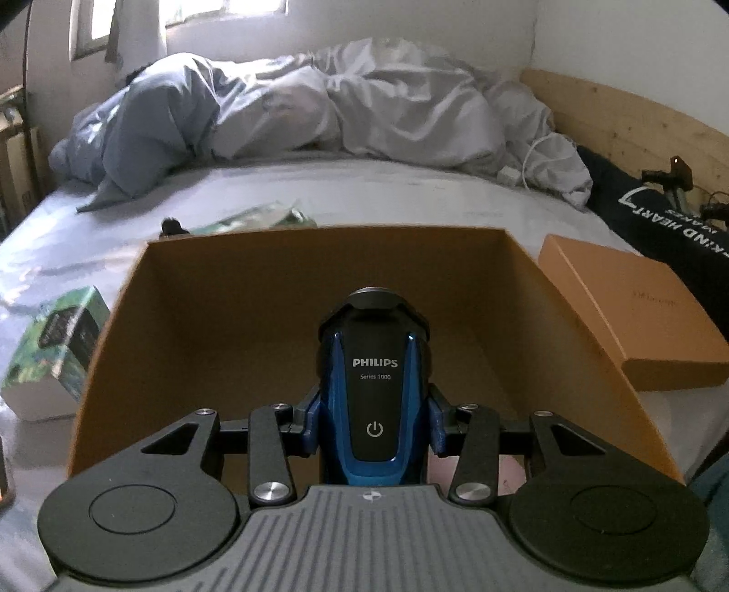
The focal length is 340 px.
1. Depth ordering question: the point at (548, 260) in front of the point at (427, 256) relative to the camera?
no
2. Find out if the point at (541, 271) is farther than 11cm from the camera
yes
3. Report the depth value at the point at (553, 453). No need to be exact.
Looks like 7cm.
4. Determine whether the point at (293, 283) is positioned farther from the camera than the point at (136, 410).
yes
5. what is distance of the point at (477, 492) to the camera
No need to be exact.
Close to 6cm.
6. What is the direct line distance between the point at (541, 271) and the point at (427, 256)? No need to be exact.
Somewhere around 9cm.
